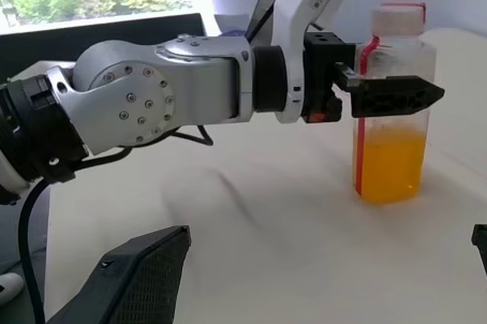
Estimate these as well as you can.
| width of the white cap at x=394, y=19 in scene (centimetres) | 2.1 |
| the white cap at x=394, y=19 real-world length (centimetres) | 3.6 |
| estimated depth of the white cap at x=394, y=19 (centimetres) | 28.7 |
